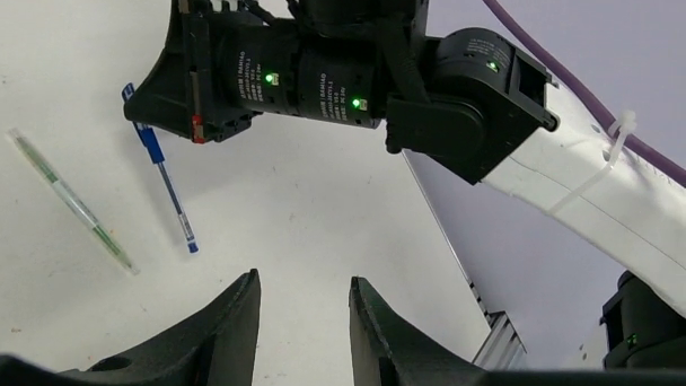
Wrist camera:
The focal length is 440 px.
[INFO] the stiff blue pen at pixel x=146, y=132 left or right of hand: left
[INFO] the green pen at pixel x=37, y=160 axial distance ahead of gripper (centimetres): 20
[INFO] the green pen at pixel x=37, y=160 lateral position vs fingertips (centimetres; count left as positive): +24
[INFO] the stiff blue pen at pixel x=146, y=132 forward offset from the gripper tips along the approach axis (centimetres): 23
